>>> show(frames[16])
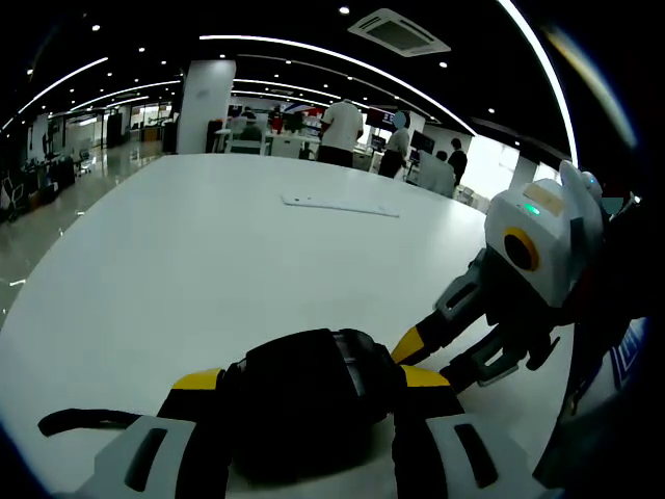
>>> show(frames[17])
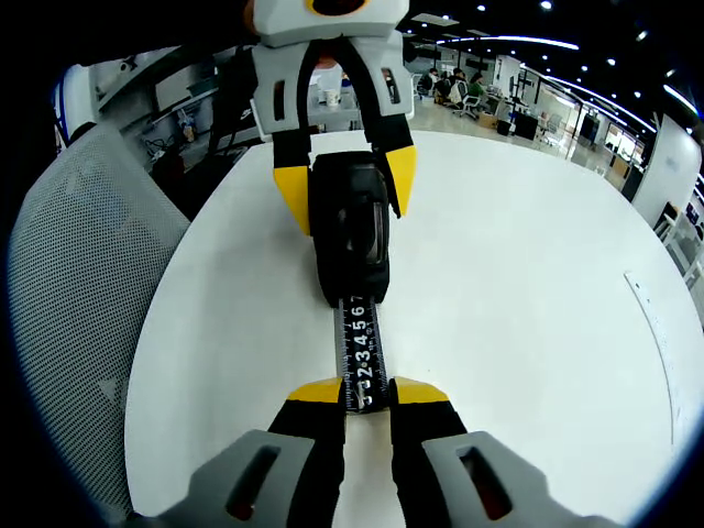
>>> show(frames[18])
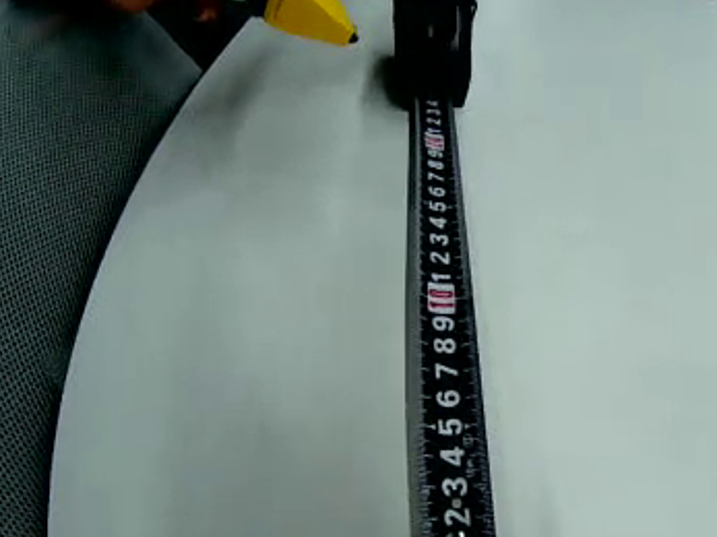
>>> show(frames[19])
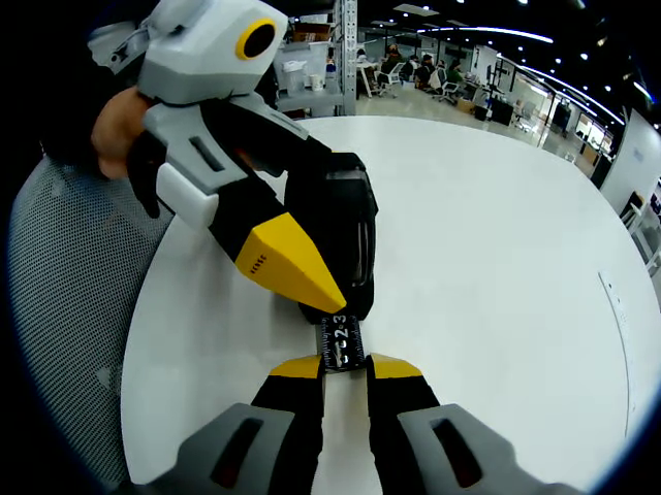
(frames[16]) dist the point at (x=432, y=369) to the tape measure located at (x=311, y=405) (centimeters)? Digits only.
16.2

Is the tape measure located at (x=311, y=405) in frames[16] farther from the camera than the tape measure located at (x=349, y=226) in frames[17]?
no

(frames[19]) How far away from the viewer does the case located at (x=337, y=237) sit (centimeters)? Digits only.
9.7

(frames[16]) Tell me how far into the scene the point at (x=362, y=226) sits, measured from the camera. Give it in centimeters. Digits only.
41.4

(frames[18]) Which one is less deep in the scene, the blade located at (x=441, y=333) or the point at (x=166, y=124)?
blade located at (x=441, y=333)

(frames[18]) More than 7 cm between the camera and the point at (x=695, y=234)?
yes

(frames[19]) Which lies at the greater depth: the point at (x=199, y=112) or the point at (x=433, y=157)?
point at (x=433, y=157)

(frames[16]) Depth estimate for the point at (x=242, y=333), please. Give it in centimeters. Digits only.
16.8

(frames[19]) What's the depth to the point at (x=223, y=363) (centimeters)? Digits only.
11.9

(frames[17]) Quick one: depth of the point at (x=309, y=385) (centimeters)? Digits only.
9.3

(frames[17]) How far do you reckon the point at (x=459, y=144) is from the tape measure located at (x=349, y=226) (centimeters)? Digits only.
40.7

